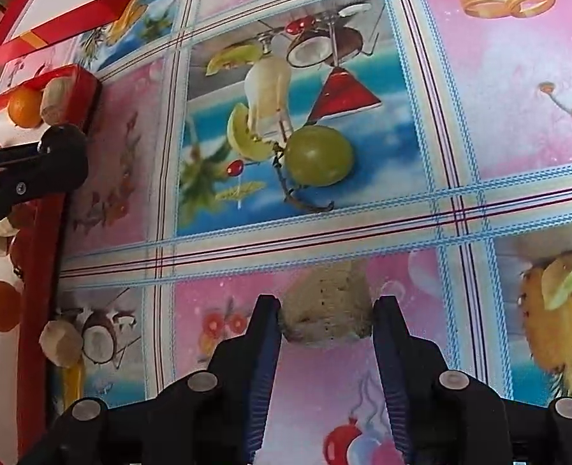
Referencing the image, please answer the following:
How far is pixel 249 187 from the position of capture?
18.5 centimetres

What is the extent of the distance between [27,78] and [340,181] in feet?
1.224

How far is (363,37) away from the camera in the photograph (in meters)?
0.181

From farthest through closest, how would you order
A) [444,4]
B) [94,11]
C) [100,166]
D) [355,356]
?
[94,11]
[100,166]
[444,4]
[355,356]

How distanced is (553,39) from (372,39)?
9.4 centimetres

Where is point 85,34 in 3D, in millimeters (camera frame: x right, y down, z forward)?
(-196, -182, 304)

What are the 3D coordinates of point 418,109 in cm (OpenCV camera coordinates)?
(5.8, -5.4, 16.1)

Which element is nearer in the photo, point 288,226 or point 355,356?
point 355,356

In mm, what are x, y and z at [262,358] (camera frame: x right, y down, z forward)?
(-6, 31, 92)

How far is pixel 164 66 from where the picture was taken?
0.235 m

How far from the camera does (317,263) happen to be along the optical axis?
6.40 inches

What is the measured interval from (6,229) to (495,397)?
295mm

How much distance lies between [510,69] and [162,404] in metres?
0.184

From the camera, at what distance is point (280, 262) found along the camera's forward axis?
0.169 m

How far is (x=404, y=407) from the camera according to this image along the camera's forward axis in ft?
0.245

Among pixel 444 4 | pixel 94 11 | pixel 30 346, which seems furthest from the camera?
pixel 94 11

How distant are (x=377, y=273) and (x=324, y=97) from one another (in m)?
0.088

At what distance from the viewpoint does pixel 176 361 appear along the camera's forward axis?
0.177 metres

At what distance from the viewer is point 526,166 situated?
13.7cm

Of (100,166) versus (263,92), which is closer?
(263,92)

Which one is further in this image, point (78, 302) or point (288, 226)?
point (78, 302)

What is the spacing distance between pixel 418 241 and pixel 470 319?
3.7 cm

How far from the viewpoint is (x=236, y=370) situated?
0.283 feet
